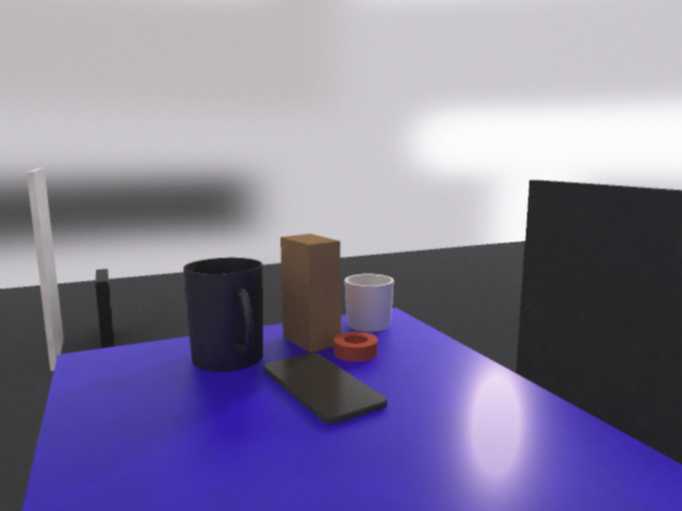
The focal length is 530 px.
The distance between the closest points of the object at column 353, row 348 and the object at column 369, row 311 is 54 millimeters.
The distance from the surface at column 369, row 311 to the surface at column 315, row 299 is 113 millimeters.
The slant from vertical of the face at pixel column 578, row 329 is 0°.
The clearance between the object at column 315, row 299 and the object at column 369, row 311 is 49 millimeters.
